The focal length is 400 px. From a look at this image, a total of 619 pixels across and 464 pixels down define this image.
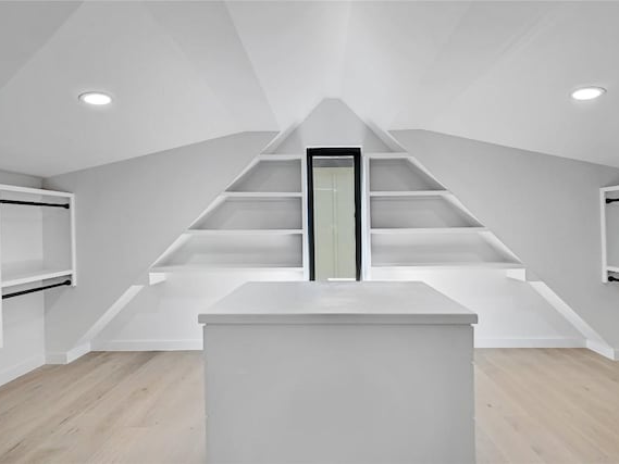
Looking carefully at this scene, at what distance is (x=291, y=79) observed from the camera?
2.43 m

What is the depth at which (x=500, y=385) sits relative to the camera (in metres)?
2.51

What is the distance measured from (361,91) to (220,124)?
1.02 m

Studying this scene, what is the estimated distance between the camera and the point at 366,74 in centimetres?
250

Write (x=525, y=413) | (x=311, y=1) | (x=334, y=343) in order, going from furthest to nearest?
1. (x=525, y=413)
2. (x=311, y=1)
3. (x=334, y=343)

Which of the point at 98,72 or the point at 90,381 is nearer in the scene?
the point at 98,72

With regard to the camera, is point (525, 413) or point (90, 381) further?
point (90, 381)

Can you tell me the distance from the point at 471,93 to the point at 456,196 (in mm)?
901

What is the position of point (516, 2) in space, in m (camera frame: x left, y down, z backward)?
(-0.75, -0.84, -1.42)

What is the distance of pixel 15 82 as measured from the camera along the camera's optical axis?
5.64 ft

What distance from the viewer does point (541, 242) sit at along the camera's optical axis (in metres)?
2.94

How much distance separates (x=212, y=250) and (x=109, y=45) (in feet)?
6.76

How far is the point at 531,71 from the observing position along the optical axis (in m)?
1.86

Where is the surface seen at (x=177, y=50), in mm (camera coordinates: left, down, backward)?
(590, -816, -1793)

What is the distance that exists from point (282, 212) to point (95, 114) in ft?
5.35

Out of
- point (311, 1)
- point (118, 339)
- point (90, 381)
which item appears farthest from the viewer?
point (118, 339)

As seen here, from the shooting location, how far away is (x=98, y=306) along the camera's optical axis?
3054mm

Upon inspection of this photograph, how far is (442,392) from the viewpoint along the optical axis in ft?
4.11

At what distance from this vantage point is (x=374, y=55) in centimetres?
218

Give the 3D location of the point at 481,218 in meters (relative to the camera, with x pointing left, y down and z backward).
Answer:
(-1.30, -0.10, -2.96)

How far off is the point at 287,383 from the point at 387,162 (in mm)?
2518

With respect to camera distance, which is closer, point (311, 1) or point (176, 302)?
point (311, 1)

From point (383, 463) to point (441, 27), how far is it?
1.69m
